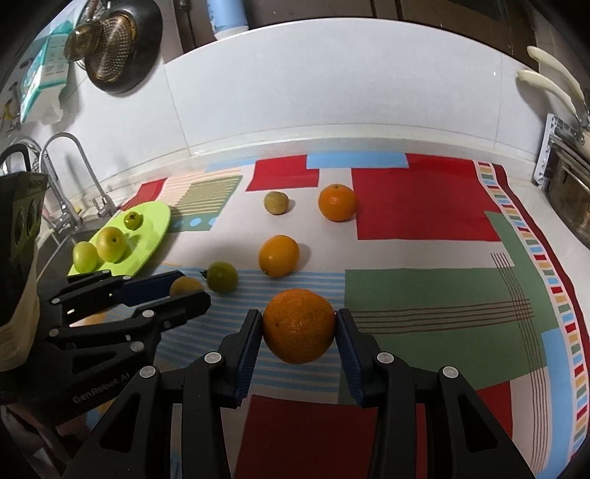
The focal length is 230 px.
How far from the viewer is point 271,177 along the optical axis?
331 millimetres

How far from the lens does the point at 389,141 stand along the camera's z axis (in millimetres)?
311

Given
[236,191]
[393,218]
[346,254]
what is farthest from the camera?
[236,191]

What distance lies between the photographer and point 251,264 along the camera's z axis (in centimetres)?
21.5

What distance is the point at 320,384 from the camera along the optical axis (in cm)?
12.9

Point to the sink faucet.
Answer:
[56,188]

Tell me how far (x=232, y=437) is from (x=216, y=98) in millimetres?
444

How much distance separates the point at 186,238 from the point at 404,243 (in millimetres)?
249

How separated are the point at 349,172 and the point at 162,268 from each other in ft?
0.919

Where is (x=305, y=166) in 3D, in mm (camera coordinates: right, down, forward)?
(11, -134, 331)

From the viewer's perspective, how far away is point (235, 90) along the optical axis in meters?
0.293

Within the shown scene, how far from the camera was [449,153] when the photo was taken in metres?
0.294

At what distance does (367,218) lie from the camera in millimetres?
238

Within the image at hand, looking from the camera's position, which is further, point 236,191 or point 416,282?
point 236,191

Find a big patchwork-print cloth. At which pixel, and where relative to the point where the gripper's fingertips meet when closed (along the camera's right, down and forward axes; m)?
(424, 220), offset (0.139, -0.073, 0.093)

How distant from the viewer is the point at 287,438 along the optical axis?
0.343 ft

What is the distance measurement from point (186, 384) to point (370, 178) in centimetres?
30.8

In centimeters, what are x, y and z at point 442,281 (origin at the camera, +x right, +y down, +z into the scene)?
(12.4, 2.4, 16.7)

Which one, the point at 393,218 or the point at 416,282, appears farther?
the point at 393,218
